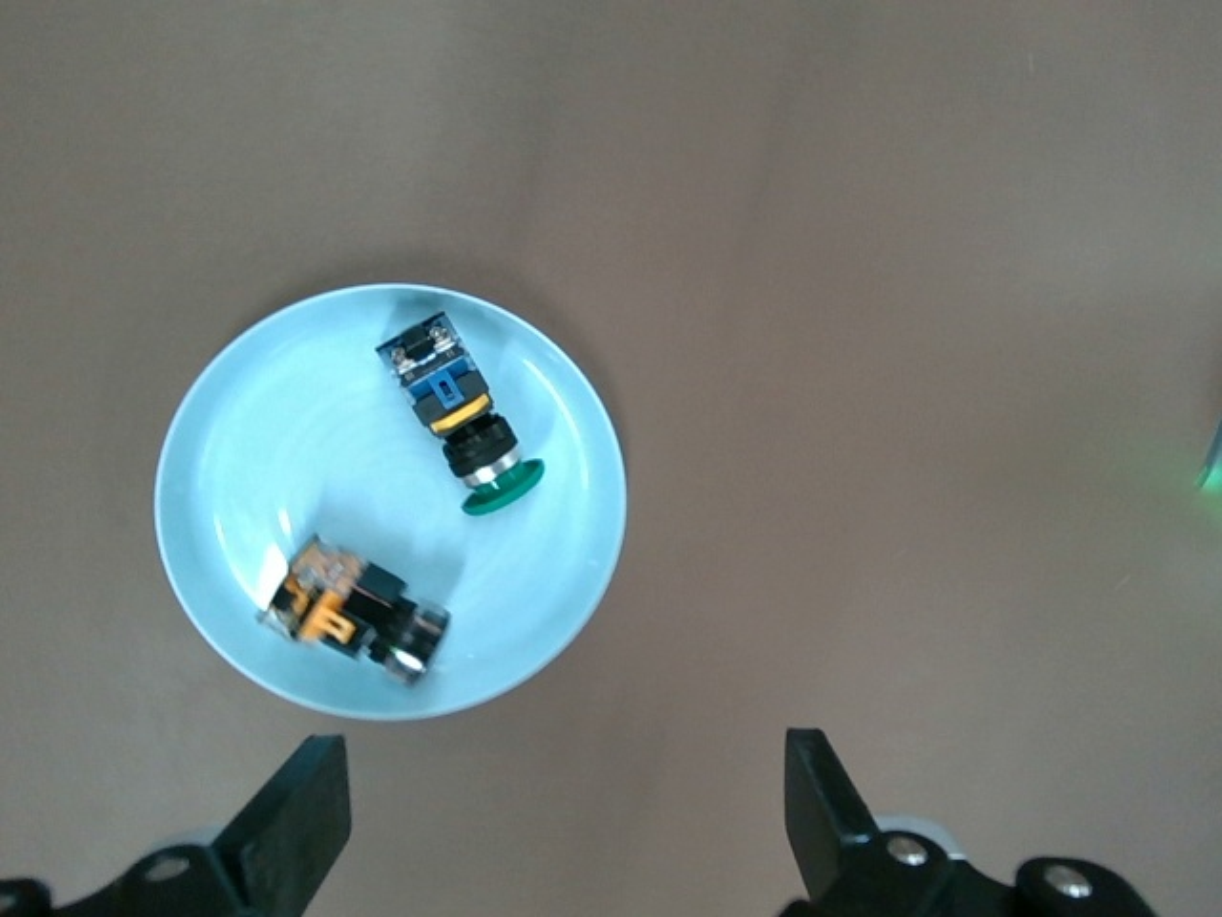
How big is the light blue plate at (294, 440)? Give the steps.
Physical size: about 18.5 cm
Opposite edges: (155, 502), (625, 502)
Size in pixels = 625 - 155 = 470 px
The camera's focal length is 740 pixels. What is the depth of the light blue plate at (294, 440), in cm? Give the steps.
Depth = focal length * physical size / size in pixels = 740 * 18.5 / 470 = 29.1 cm
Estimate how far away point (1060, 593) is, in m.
0.438
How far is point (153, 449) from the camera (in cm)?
29.0
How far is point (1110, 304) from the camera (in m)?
0.400
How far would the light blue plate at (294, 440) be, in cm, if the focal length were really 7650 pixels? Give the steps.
Depth = focal length * physical size / size in pixels = 7650 * 18.5 / 470 = 301.1 cm
